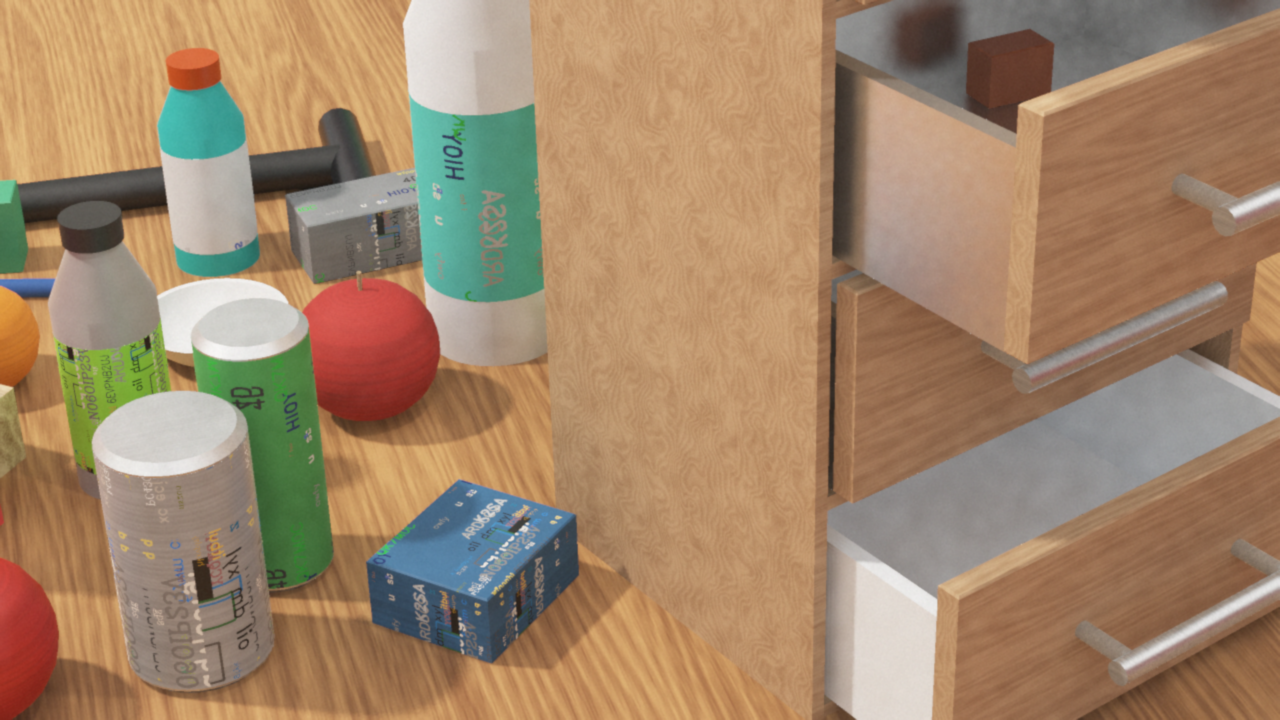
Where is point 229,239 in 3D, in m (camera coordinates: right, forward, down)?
(-0.239, 1.386, -0.070)

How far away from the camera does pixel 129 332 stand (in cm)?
115.0

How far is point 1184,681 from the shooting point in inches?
41.31

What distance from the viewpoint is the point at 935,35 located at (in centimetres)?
104.1

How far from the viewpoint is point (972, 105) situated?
3.399 feet

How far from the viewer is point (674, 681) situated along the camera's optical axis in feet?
3.472

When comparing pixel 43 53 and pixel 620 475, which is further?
pixel 43 53

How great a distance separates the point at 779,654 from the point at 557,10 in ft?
0.961

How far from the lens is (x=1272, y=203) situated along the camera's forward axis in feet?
2.752

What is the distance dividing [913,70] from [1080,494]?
0.245 meters

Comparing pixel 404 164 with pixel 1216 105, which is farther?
pixel 404 164

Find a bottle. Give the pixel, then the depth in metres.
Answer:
[102, 327], 1.143 metres

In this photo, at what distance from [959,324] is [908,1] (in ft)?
0.666

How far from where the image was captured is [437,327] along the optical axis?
4.279 feet

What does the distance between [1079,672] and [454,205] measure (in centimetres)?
43.3

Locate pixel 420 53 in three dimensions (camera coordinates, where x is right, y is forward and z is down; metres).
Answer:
(-0.112, 1.218, -0.157)

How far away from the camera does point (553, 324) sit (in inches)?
43.41

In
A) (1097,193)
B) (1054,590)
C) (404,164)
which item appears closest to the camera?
(1097,193)
